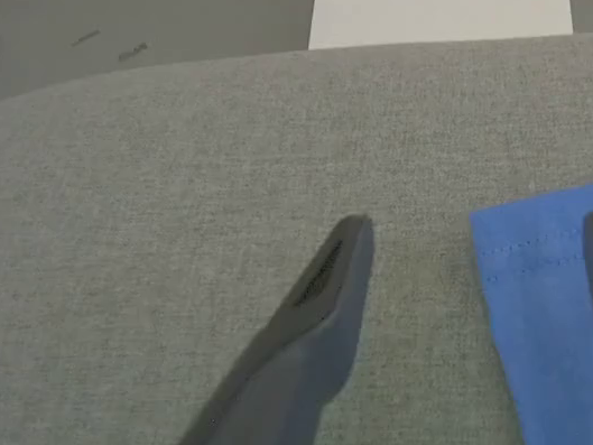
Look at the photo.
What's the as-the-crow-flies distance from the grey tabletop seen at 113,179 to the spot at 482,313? They're about 14.0 cm apart.
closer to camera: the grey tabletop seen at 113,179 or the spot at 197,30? The grey tabletop seen at 113,179 is closer.
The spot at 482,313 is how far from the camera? I'd say 14.7 cm.
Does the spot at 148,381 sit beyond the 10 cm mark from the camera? Yes.
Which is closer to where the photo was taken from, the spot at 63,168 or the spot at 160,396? The spot at 160,396, by the look of it.
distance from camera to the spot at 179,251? Maybe 19.3 cm.
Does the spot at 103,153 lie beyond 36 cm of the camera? No.
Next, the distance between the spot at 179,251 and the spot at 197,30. Straight line: 60.8 cm.
